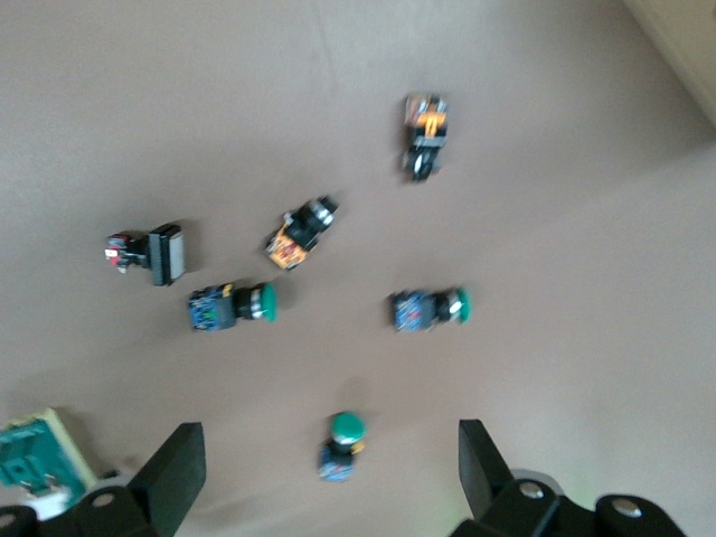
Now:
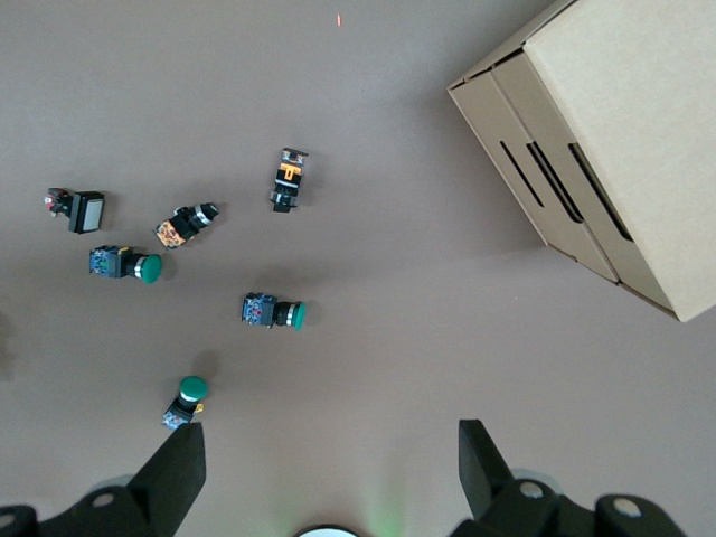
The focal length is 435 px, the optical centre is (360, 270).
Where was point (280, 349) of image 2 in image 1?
[439, 349]
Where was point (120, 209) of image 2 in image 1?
[205, 238]
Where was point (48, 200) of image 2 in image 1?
[112, 254]
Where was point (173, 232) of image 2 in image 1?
[293, 246]
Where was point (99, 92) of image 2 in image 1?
[138, 84]
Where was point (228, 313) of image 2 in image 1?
[375, 327]
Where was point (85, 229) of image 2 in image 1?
[174, 277]
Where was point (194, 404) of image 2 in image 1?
[353, 445]
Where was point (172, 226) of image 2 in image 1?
[290, 239]
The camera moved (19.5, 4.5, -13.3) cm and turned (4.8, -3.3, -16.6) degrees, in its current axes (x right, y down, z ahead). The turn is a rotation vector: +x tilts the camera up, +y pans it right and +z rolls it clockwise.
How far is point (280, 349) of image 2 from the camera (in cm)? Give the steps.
In image 1: (439, 349)
Lens distortion: small
With the camera's turn undone = (439, 349) rotated by (-4.8, 3.3, 16.6) degrees = (435, 412)
Shift in x = 435 − 280 = 155 px
Pixels from centre = 435 − 360 = 75 px
Depth = (focal length × move right − pixels from centre × move ahead) / shift = (435 × 19.5 − 75 × (-13.3)) / 155 = (8482.5 − (-997.5)) / 155 = 9480 / 155 = 61.2 cm
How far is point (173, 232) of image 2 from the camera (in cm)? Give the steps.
In image 1: (293, 246)
Lens distortion: small
With the camera's turn undone = (293, 246) rotated by (-4.8, 3.3, 16.6) degrees = (323, 268)
Shift in x = 323 − 173 = 150 px
Pixels from centre = 323 − 360 = -37 px
Depth = (focal length × move right − pixels from centre × move ahead) / shift = (435 × 19.5 − (-37) × (-13.3)) / 150 = (8482.5 − 492.1) / 150 = 7990.4 / 150 = 53.3 cm
